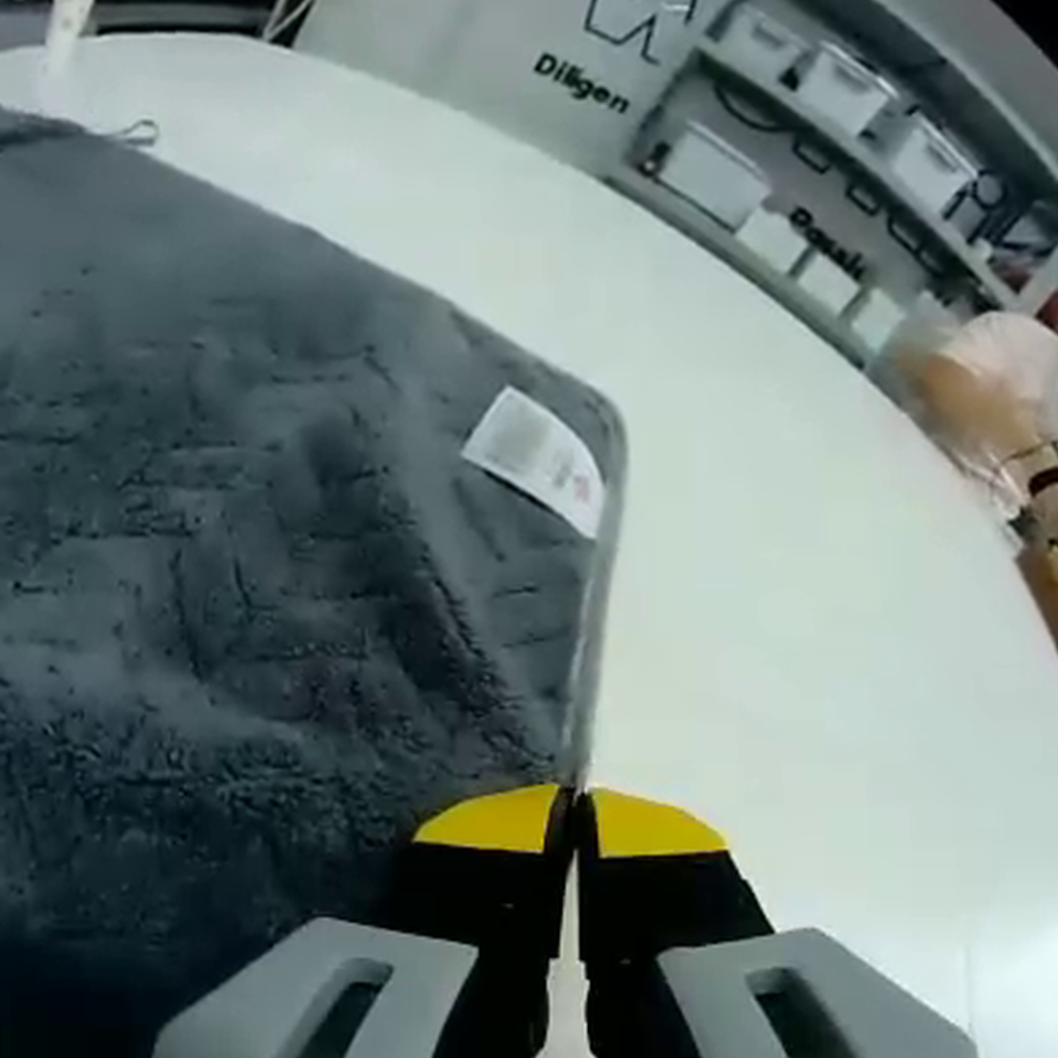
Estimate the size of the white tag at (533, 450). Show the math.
Real size ≈ 4.8 cm
Edges: (483, 419), (602, 495)
Size in pixels = √((602 − 483)² + (495 − 419)²) = 141 px
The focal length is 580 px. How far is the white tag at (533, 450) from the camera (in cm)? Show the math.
Depth = focal length × real size ÷ size in pixels = 580 × 4.8 ÷ 141 = 19.7 cm
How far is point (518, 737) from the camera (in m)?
0.120
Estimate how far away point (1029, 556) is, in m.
0.708
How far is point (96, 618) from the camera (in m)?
0.087
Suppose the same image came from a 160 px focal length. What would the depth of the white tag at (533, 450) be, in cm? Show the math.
Depth = focal length × real size ÷ size in pixels = 160 × 4.8 ÷ 141 = 5.4 cm
